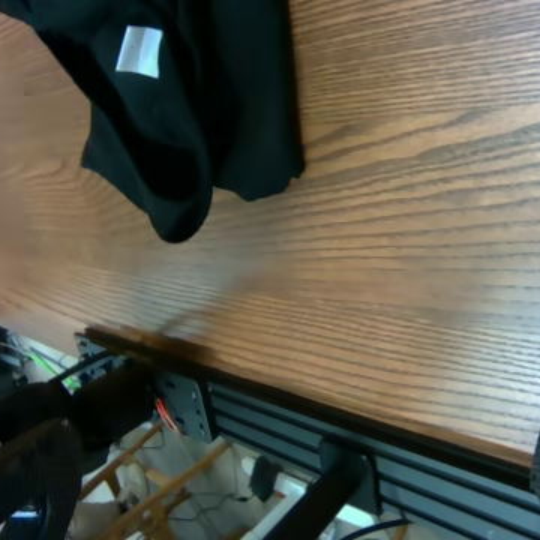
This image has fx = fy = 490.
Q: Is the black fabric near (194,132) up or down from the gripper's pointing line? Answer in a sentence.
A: To aim directly at the black fabric near (194,132), the end effector must shift, in its own frame, up.
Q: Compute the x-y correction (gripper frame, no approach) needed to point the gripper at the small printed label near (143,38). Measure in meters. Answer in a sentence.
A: The in-plane displacement from the gripper axis to the small printed label near (143,38) amounts to 0.098 m left and 0.076 m up.
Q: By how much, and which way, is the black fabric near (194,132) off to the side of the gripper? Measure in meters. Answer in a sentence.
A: For the fingers to line up with the black fabric near (194,132), the hand should shift 0.069 m left.
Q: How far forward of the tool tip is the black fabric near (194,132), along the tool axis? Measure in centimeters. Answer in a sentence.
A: Counting only the direction the gripper points, the black fabric near (194,132) is ahead of the jaw tips by 22.4 cm.
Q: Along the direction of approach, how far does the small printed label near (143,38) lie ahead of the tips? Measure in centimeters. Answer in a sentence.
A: Moving straight along its axis, the tool tip reaches the level of the small printed label near (143,38) after 23.9 cm.
